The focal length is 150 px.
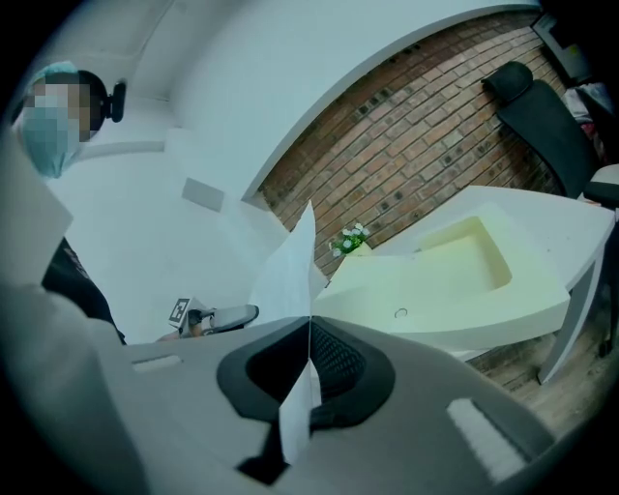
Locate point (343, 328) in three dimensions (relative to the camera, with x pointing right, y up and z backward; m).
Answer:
(0.020, -0.055, -0.086)

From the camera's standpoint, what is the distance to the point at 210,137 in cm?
67.7

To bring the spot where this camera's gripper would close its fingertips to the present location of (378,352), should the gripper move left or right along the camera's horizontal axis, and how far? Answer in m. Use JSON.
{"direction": "right", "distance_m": 0.040}

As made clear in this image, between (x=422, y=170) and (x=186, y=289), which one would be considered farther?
(x=422, y=170)

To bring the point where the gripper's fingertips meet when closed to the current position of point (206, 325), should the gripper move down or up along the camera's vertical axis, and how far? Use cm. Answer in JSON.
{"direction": "down", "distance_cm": 7.9}

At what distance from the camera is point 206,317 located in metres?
0.20

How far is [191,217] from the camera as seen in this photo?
587mm

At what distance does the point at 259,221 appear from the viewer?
2.590 ft

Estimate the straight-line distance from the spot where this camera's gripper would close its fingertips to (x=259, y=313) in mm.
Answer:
149

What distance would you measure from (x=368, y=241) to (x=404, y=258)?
292 mm

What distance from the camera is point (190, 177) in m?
0.59

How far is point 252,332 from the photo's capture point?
0.248 ft

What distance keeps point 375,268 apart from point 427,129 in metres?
0.65

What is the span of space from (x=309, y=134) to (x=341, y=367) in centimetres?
84.7

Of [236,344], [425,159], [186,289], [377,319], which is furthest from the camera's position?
[425,159]

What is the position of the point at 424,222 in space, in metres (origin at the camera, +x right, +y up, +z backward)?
(0.480, 0.095, -0.535)

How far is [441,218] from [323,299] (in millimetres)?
541

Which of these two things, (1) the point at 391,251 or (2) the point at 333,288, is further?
(1) the point at 391,251

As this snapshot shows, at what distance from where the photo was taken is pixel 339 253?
662 mm

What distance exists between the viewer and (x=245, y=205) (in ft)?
2.53

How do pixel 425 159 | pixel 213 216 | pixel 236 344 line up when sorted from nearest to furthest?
pixel 236 344 → pixel 425 159 → pixel 213 216

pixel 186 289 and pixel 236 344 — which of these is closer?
pixel 236 344

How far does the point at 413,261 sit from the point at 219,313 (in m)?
0.50

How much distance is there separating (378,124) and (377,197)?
343mm

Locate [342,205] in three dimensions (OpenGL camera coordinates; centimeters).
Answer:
(15.2, 19.8, -70.8)

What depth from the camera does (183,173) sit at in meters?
0.60

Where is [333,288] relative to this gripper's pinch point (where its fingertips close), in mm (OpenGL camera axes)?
(78, -98, -381)
